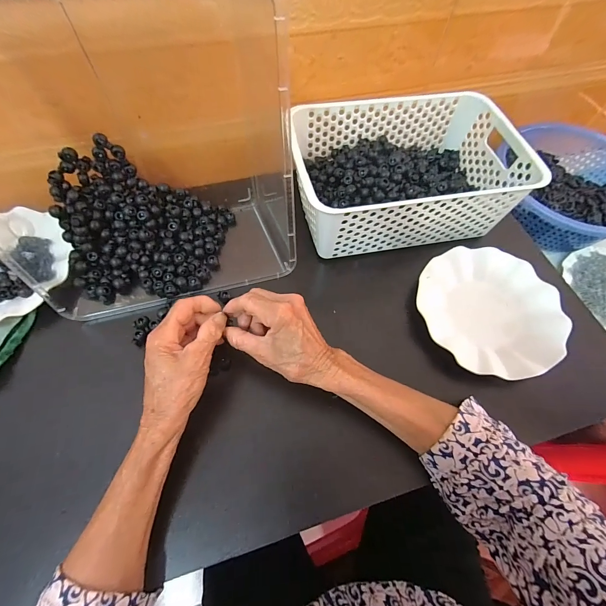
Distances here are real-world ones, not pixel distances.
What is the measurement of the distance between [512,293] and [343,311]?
23.6cm

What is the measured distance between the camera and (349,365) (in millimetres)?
318

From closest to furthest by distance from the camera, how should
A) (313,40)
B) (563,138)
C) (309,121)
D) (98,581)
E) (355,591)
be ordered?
(98,581), (355,591), (313,40), (309,121), (563,138)

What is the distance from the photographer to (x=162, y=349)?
0.28m

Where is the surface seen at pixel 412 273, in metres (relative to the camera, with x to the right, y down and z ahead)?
(0.154, -0.042, 0.431)

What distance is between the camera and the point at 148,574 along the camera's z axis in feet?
0.90

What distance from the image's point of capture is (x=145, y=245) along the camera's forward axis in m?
0.41

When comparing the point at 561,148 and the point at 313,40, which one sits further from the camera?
the point at 561,148

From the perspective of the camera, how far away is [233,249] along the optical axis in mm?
501

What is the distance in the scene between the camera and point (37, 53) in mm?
322

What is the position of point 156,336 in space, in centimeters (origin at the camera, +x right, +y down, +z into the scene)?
(-13.8, 3.1, 29.1)

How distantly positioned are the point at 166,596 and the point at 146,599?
0.90 m

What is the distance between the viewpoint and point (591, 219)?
544 millimetres

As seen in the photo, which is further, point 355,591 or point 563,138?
point 563,138

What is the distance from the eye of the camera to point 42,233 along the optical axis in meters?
0.45

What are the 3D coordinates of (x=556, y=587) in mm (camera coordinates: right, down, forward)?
(188, 211, 229)

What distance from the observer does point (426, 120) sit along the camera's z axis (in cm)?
49.2

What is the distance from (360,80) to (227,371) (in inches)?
17.61

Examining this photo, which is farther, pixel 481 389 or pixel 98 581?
pixel 481 389

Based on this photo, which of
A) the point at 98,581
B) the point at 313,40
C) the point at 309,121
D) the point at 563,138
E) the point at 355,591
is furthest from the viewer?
the point at 563,138

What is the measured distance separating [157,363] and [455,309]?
37.0 cm

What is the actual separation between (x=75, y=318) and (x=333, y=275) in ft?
1.12

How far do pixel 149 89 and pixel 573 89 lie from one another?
3.224ft
